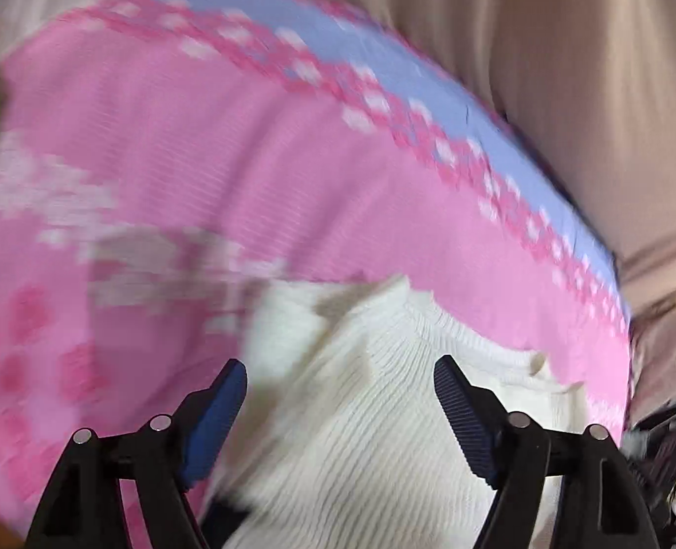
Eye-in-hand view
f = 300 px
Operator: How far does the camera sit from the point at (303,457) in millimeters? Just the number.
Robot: 147
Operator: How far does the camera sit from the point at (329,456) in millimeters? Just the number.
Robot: 154
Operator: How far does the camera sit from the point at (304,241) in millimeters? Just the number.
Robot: 200
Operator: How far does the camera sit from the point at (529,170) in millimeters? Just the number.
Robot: 469
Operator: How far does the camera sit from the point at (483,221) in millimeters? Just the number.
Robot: 315
